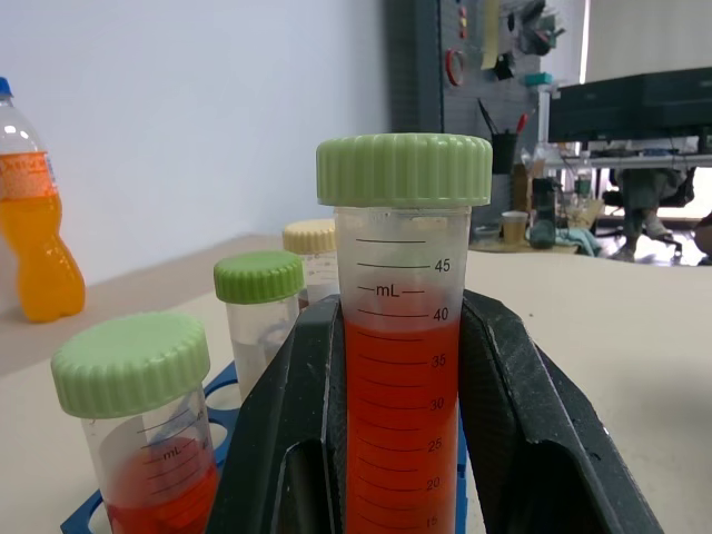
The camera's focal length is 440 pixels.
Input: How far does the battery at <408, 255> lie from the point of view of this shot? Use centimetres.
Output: I don't see a battery.
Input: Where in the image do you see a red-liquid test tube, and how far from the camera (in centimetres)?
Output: <402, 366>, 8.3 cm
